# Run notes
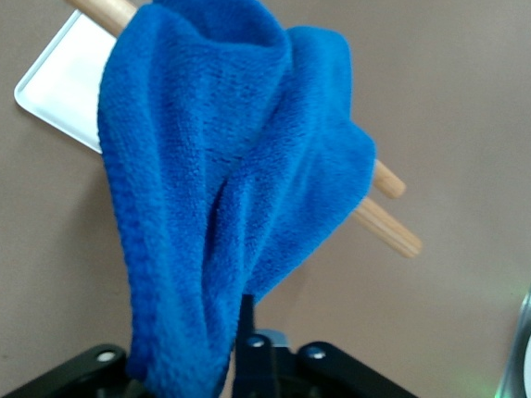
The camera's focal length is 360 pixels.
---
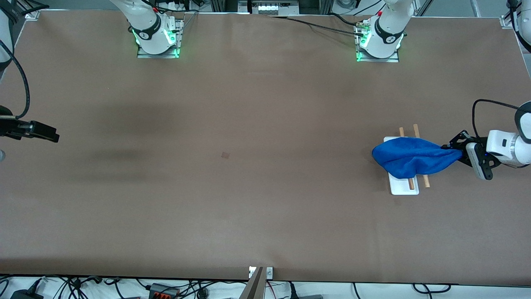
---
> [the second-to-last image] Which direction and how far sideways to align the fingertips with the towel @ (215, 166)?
0.1 centimetres left
